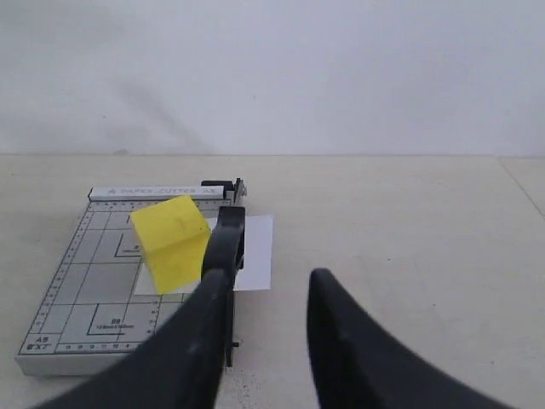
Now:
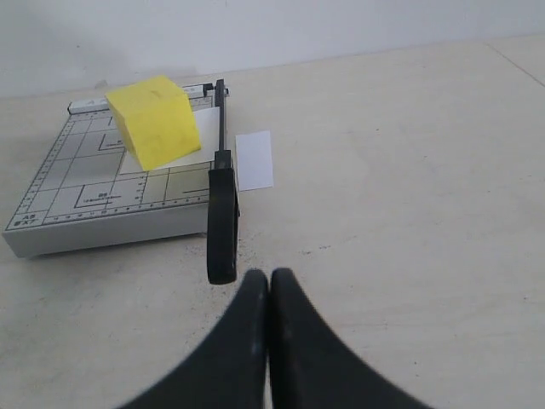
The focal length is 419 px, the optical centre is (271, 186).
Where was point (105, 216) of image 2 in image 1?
[116, 351]
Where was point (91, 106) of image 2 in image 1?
[111, 196]
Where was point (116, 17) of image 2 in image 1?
[145, 97]
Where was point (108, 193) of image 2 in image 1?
[121, 320]
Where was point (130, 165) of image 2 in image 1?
[145, 284]
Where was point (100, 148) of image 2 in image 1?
[117, 254]
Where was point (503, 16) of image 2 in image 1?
[522, 137]
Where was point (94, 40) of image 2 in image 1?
[121, 114]
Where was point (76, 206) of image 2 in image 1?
[88, 333]
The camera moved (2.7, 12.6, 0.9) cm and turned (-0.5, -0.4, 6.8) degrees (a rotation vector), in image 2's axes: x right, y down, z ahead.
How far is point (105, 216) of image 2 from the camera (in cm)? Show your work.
Match in image 1: (116, 351)
Lens distortion: small
With the camera's turn undone = (116, 351) rotated by (0.5, 0.4, -6.8) degrees = (140, 363)
Shift in y = 363 - 216 = 147 px
Pixels from centre = 363 - 186 = 177 px
Depth = (focal length * move down - pixels from centre * move ahead) / shift = (419 * 12.6 - 177 * 0.9) / 147 = (5279.4 - 159.3) / 147 = 5120.1 / 147 = 34.8 cm
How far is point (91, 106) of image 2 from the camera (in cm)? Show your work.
Match in image 1: (111, 196)
Lens distortion: small
With the camera's turn undone = (111, 196) rotated by (0.5, 0.4, -6.8) degrees = (116, 211)
Shift in y = 211 - 106 = 105 px
Pixels from centre = 211 - 186 = 25 px
Depth = (focal length * move down - pixels from centre * move ahead) / shift = (419 * 12.6 - 25 * 0.9) / 105 = (5279.4 - 22.5) / 105 = 5256.9 / 105 = 50.1 cm
